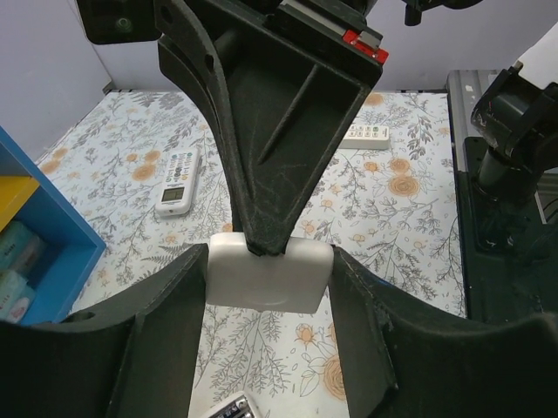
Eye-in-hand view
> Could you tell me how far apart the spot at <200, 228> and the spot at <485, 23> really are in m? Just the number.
0.552
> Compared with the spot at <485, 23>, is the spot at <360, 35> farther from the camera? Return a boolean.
False
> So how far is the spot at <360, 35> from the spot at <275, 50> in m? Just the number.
0.035
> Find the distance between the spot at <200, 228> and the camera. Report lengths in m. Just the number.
0.464
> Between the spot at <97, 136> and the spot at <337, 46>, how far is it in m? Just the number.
0.648
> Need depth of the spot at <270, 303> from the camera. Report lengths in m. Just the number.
0.141
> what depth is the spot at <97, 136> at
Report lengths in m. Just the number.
0.662
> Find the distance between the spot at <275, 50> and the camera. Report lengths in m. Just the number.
0.142
